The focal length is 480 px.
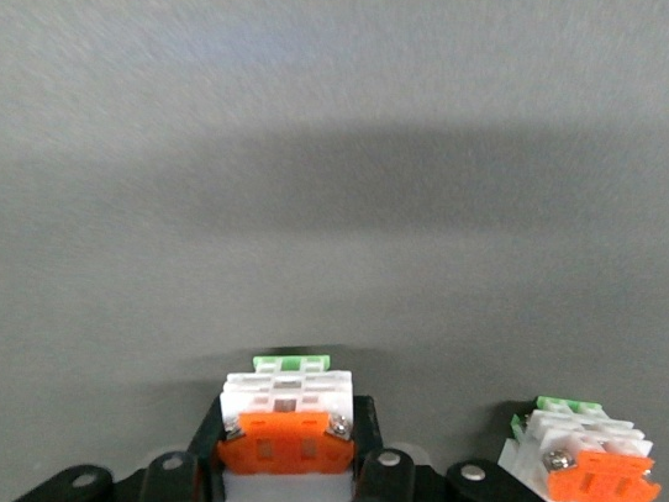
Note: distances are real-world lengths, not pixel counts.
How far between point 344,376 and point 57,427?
10.6cm

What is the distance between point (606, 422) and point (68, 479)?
16.0cm

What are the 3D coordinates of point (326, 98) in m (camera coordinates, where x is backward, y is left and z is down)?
(-0.135, 0.002, -0.043)

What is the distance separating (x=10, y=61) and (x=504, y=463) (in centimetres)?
20.3

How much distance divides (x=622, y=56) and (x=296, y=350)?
0.130 m

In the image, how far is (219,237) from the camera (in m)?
0.146

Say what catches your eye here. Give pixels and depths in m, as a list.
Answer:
- white switch (286, 423): 0.129 m

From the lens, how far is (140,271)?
148 mm

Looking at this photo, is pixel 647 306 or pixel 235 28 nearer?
pixel 235 28

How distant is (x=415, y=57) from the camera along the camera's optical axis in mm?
133

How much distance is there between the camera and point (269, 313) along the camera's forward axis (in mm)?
155

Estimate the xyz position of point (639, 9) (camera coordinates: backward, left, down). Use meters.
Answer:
(-0.132, -0.083, -0.065)

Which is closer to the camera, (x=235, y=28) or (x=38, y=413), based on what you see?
(x=235, y=28)

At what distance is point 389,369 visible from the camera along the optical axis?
0.537ft

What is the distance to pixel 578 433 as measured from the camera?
150 mm

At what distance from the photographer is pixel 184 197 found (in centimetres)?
14.2

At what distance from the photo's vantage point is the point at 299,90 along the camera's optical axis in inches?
5.28
